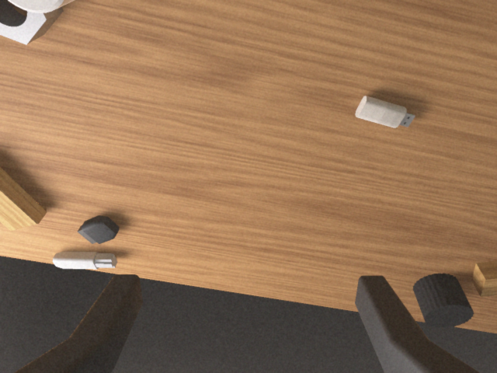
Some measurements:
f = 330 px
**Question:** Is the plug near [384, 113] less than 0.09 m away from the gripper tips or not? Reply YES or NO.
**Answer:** NO

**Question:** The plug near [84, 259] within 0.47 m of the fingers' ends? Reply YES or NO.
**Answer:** YES

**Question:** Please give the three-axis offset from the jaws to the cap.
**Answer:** 0.159 m to the right, 0.118 m down and 0.130 m forward to reach the cap.

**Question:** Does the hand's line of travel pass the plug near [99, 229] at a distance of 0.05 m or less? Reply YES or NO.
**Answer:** NO

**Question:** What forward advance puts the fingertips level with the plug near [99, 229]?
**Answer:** Roughly 0.139 m.

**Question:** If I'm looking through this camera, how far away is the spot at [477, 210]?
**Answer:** I'd estimate 0.239 m.

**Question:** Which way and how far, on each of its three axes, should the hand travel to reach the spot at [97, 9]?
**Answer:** That's 0.076 m to the left, 0.091 m up and 0.100 m forward.

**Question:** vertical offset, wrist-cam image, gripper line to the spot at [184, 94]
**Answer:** Estimate: 0.048 m up.

